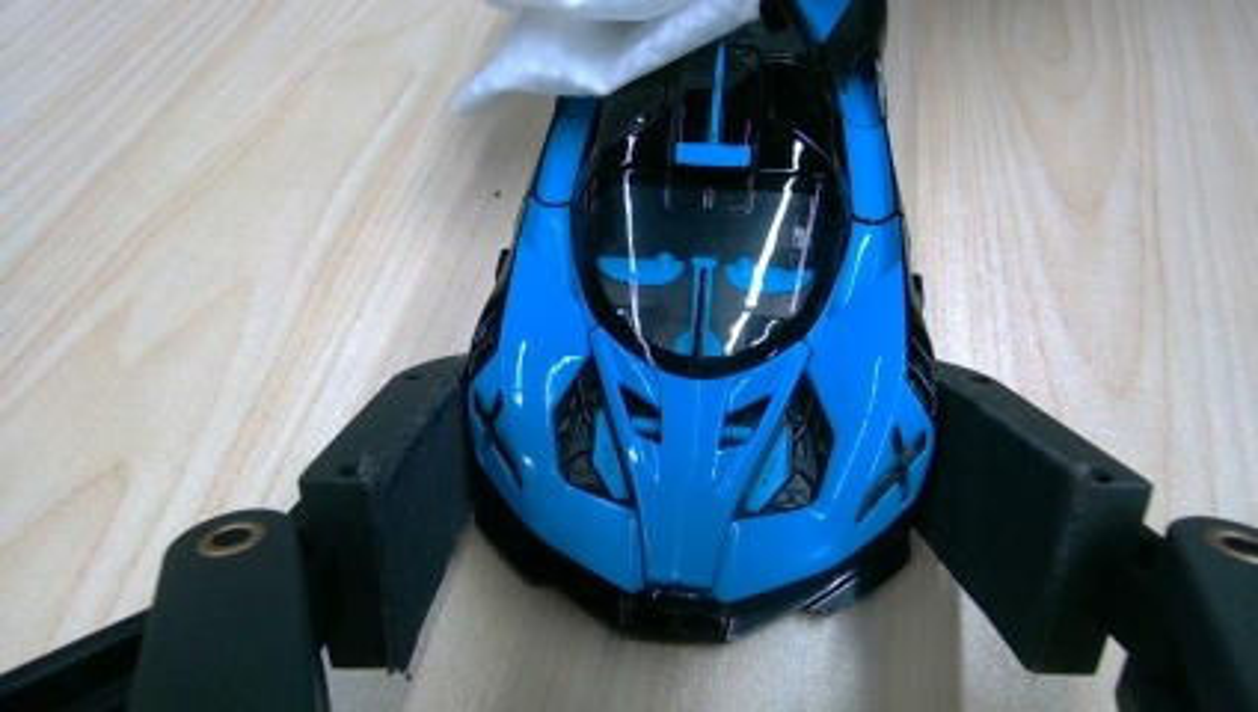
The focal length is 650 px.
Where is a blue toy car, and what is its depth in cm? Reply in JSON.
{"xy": [701, 363], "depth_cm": 8.3}
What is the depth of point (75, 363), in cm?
12.5
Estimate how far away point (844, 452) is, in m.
0.077
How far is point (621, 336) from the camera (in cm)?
8.6
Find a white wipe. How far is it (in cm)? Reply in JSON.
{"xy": [583, 45], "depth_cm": 9.7}
